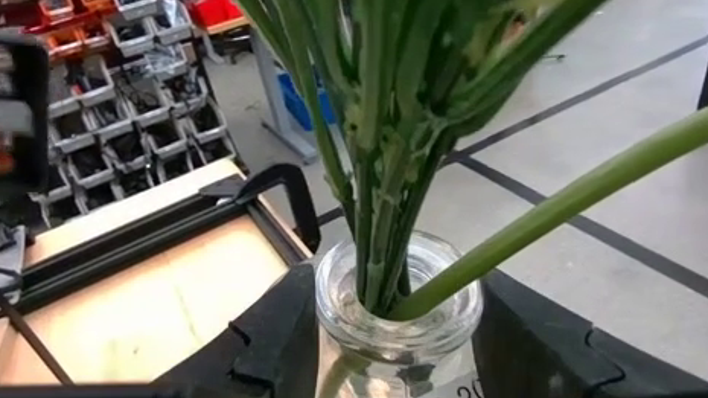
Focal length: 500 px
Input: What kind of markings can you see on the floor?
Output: The floor has dark straight lines running across it, some of which meet.
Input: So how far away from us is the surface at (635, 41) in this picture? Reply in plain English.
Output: It's about 3.08 m away.
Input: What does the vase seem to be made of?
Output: It seems to be made of clear glass.
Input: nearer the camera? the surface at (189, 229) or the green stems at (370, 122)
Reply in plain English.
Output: The nearer one is the green stems at (370, 122).
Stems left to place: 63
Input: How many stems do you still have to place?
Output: I still have 63 stems to place.
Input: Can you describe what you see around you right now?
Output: I'm looking down at green plant stems standing in an open-topped container, with dark gripper fingers on either side of it. To the left is a light wooden surface with black bars along it, and behind that is a rack of small bins. The rest of the background is mostly a pale grey floor.
